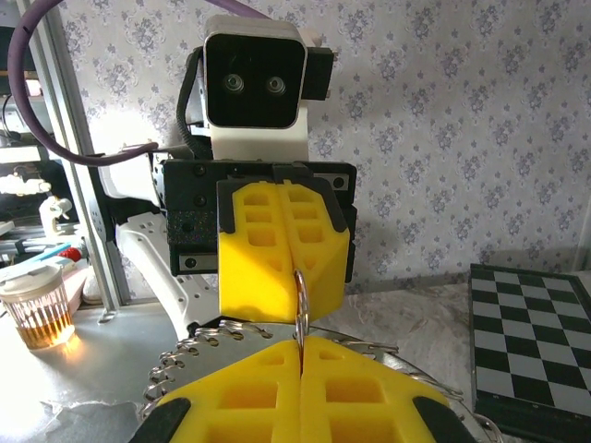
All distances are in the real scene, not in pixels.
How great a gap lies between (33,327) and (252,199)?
2.059 ft

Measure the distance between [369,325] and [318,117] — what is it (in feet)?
1.243

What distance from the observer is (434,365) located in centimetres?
52.5

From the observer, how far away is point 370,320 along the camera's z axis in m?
0.635

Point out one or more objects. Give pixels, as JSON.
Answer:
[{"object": "keyring fringe", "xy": [189, 355]}]

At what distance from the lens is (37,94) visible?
71.3 centimetres

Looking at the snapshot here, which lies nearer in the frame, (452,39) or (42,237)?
(452,39)

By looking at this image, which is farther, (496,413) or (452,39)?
(452,39)

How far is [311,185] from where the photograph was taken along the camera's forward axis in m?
0.164

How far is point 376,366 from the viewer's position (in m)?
0.075

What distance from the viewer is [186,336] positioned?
1.307 ft

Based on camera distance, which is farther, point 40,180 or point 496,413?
point 40,180

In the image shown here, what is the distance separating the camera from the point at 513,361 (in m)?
0.470

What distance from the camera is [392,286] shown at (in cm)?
78.8

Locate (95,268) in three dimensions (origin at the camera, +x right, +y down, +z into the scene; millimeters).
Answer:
(-383, 88, 683)

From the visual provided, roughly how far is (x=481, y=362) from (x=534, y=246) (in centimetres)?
44.5

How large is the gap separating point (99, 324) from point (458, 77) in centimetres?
80.1

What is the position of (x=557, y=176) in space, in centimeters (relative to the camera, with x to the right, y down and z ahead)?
(53.6, -9.3, 73.5)
